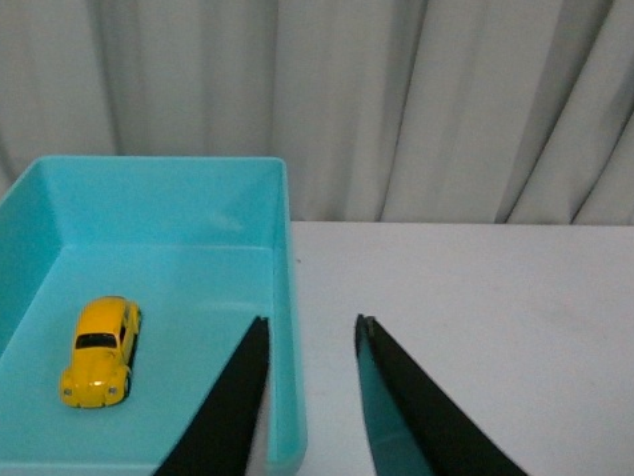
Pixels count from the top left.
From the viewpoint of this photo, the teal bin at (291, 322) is 32.3 cm away.
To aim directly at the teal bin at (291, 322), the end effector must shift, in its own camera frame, down.
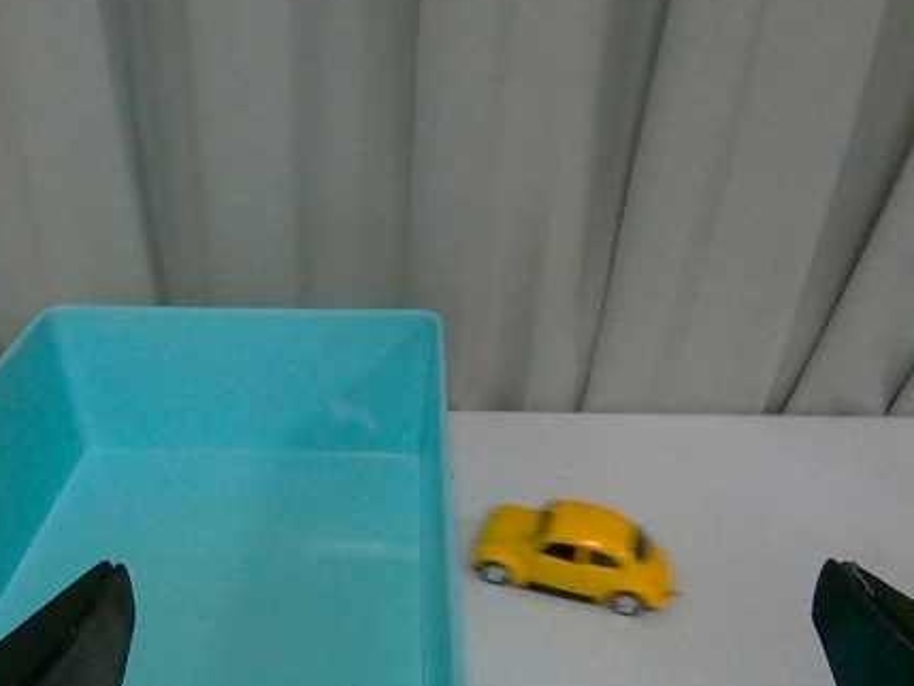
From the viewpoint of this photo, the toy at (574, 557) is 44.5 cm away.
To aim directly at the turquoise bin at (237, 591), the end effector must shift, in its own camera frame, down.
